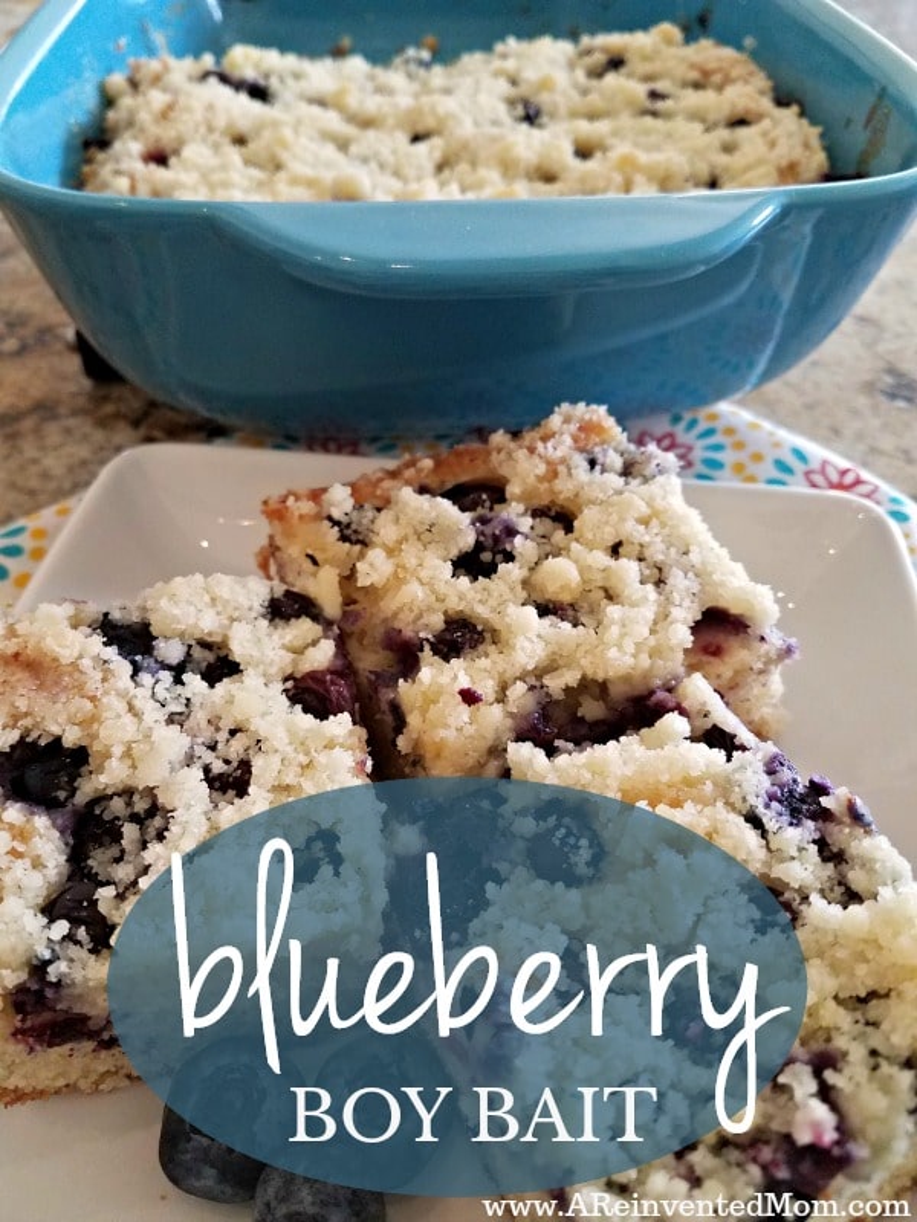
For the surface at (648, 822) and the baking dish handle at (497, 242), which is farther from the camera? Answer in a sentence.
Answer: My answer is the baking dish handle at (497, 242).
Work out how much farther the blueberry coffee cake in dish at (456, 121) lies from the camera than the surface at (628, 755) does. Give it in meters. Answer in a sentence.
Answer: The blueberry coffee cake in dish at (456, 121) sits 0.169 metres further back.
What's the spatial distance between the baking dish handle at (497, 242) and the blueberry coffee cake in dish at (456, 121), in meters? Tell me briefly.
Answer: Looks like 0.145 metres.
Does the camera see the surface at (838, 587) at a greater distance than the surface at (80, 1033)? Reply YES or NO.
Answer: YES
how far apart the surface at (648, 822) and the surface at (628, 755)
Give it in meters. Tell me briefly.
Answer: 0.018 metres
